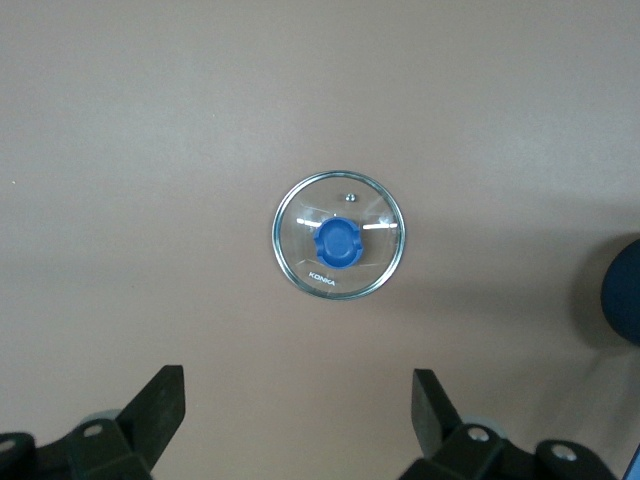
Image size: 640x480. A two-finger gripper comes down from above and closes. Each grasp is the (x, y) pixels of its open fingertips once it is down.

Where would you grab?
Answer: [[307, 242], [368, 236]]

